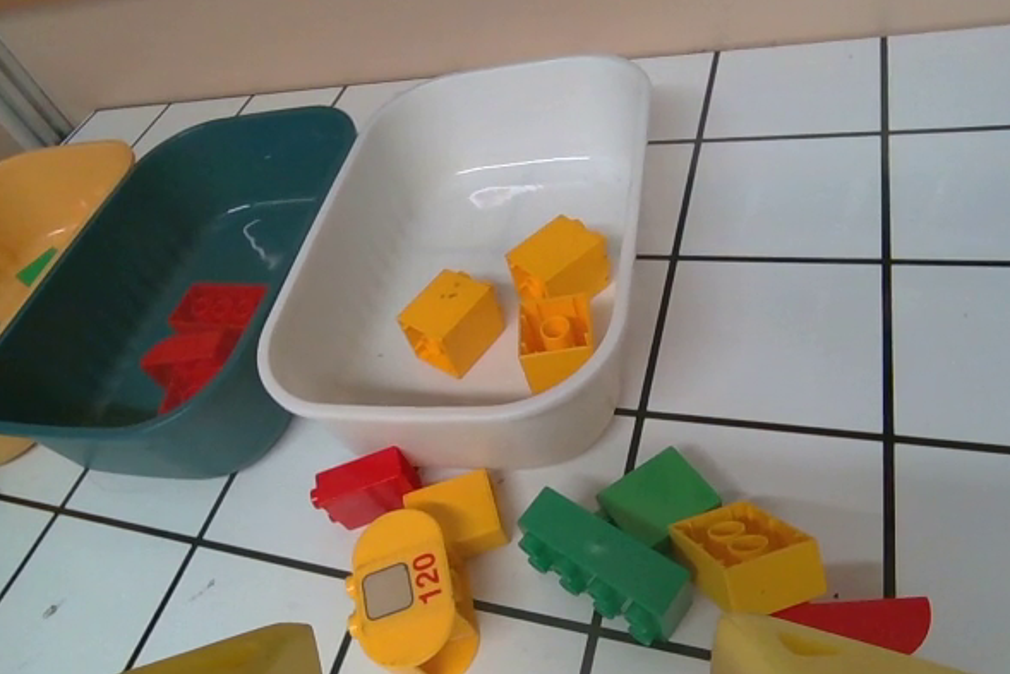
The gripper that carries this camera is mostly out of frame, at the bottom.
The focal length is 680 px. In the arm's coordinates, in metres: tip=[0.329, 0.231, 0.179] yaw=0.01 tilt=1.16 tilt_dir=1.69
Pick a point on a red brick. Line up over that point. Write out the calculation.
Red brick: at (366, 486)
Spot straight below the gripper: below the picture
Error right in the picture ≈ -0.094 m
Error up in the picture ≈ 0.123 m
Picture right, in the arm's axes = (cos(yaw), sin(yaw)) = (cos(0.01), sin(0.01)) = (1.000, 0.010)
Picture up, in the arm's axes = (-sin(yaw), cos(yaw)) = (-0.010, 1.000)
Move = error right * picture right + error up * picture up = -0.094 * (1.000, 0.010) + 0.123 * (-0.010, 1.000) = (-0.095, 0.122) m
Target = tip + move = (0.329, 0.231) + (-0.095, 0.122) = (0.234, 0.353) m
Distance to move = sqrt((-0.095)^2 + 0.122^2) = 0.155 m
Lined up to begin with (within 0.02 m)? 0.155 >= 0.02, so no
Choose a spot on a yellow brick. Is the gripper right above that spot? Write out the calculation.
Yellow brick: at (746, 554)
Spot straight below the gripper: below the picture
Error right in the picture ≈ 0.048 m
Error up in the picture ≈ 0.069 m
Picture right, in the arm's axes = (cos(yaw), sin(yaw)) = (cos(0.01), sin(0.01)) = (1.000, 0.010)
Picture up, in the arm's axes = (-sin(yaw), cos(yaw)) = (-0.010, 1.000)
Move = error right * picture right + error up * picture up = 0.048 * (1.000, 0.010) + 0.069 * (-0.010, 1.000) = (0.047, 0.069) m
Target = tip + move = (0.329, 0.231) + (0.047, 0.069) = (0.376, 0.300) m
Distance to move = sqrt(0.047^2 + 0.069^2) = 0.083 m
Lined up (within 0.02 m)? 0.083 >= 0.02, so no
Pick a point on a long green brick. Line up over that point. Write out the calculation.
Long green brick: at (604, 563)
Spot straight below the gripper: below the picture
Error right in the picture ≈ 0.001 m
Error up in the picture ≈ 0.076 m
Picture right, in the arm's axes = (cos(yaw), sin(yaw)) = (cos(0.01), sin(0.01)) = (1.000, 0.010)
Picture up, in the arm's axes = (-sin(yaw), cos(yaw)) = (-0.010, 1.000)
Move = error right * picture right + error up * picture up = 0.001 * (1.000, 0.010) + 0.076 * (-0.010, 1.000) = (0.000, 0.076) m
Target = tip + move = (0.329, 0.231) + (0.000, 0.076) = (0.329, 0.307) m
Distance to move = sqrt(0.000^2 + 0.076^2) = 0.076 m
Lined up to begin with (within 0.02 m)? 0.076 >= 0.02, so no
